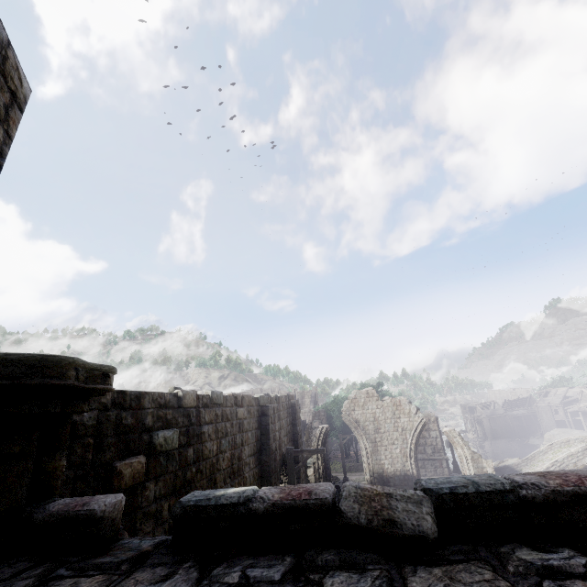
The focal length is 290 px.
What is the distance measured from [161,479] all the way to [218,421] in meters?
2.62

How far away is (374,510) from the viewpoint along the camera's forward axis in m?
1.78

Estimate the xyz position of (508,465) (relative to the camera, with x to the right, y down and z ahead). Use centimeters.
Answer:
(2203, 1761, 3006)

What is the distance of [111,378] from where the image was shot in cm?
303

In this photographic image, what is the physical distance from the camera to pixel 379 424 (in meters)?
19.9

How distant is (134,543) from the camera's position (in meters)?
2.09

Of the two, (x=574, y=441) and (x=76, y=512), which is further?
(x=574, y=441)

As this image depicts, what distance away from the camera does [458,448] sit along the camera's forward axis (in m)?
18.5

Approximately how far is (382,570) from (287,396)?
15.7 meters

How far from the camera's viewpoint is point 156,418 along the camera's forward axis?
599 cm

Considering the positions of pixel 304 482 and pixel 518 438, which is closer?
pixel 304 482

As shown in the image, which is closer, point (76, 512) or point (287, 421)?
point (76, 512)

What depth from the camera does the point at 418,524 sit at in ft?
5.41

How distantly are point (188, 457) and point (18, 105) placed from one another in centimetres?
686

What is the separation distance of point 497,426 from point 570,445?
58524 millimetres

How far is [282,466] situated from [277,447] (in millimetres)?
2891

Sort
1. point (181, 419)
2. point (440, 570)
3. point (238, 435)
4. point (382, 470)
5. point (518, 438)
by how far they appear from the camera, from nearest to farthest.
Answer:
point (440, 570), point (181, 419), point (238, 435), point (382, 470), point (518, 438)

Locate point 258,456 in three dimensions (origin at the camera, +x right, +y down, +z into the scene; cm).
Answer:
(-134, 618, 1114)

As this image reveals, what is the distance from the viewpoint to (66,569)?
180 centimetres

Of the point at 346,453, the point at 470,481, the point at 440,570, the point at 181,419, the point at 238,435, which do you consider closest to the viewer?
the point at 440,570

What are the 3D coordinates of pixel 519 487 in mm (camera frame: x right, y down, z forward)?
(1369, 1175, 1777)

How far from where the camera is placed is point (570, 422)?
63.6m

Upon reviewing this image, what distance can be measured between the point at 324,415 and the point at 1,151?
31.0 metres
